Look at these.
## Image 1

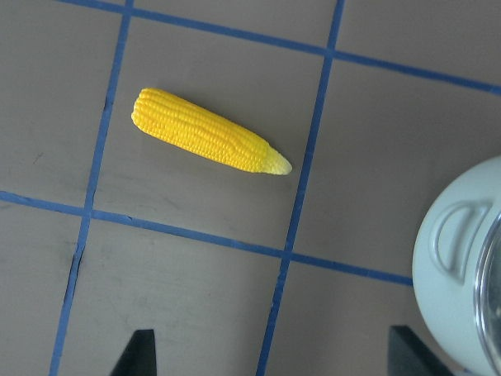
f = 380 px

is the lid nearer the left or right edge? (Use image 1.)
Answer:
right
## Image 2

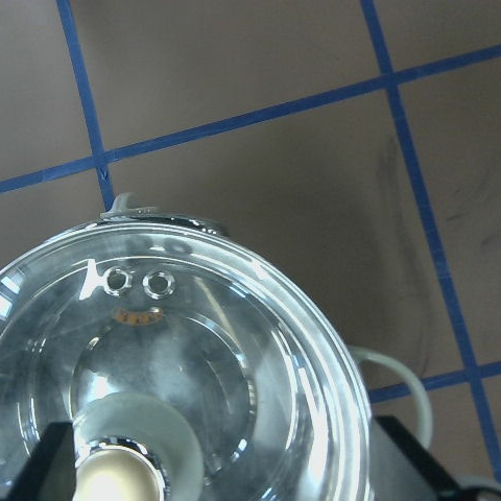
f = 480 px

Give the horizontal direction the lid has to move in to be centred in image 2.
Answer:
right
